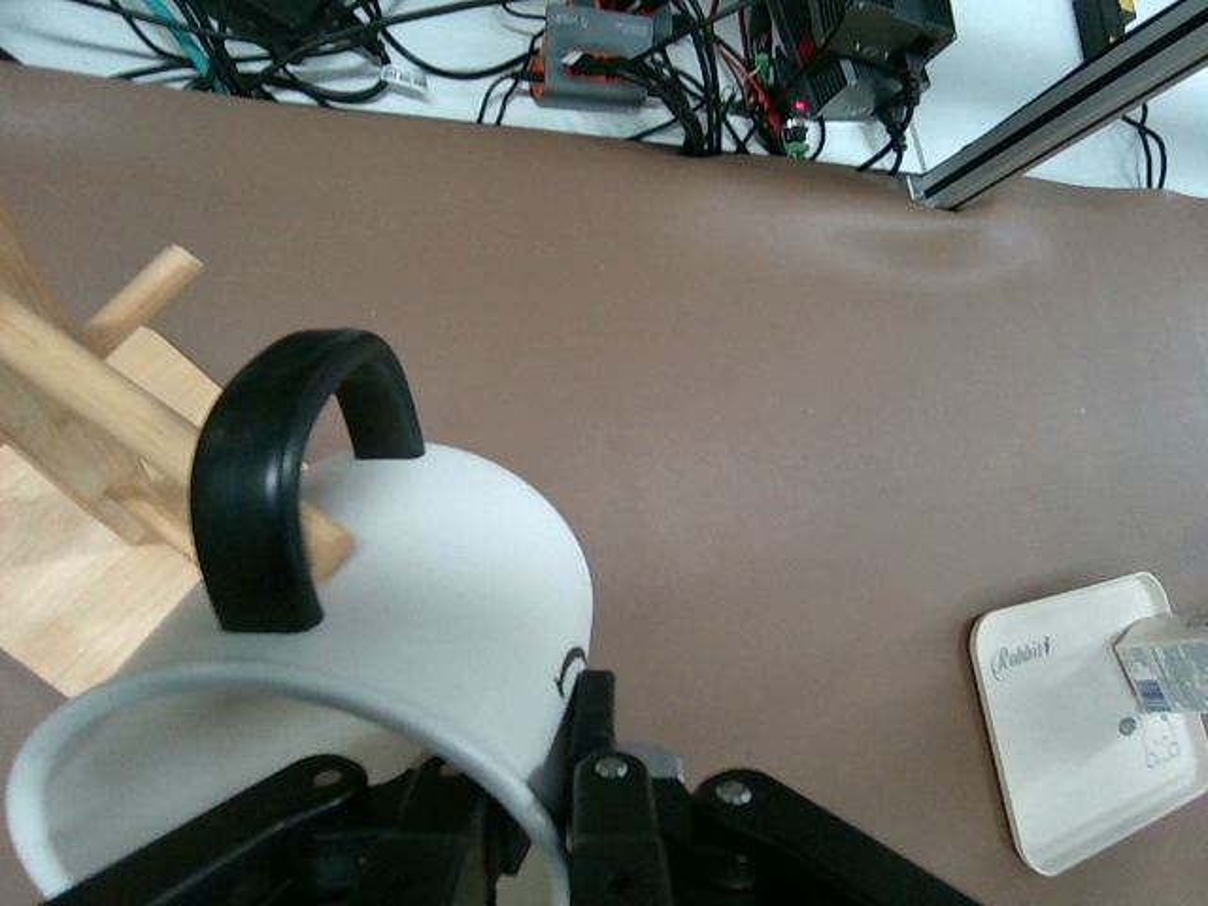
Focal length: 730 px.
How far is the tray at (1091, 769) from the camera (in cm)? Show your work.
Real size ≈ 22.5 cm
Edge pixels: (1059, 594), (1122, 837)
Apparent size = √((1122 - 1059)² + (837 - 594)²) = 251 px
Distance from the camera = focal length · real size / apparent size = 730 · 22.5 / 251 = 65.4 cm
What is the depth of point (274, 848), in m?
0.098
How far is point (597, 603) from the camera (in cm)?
49.9
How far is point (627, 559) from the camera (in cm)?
51.6
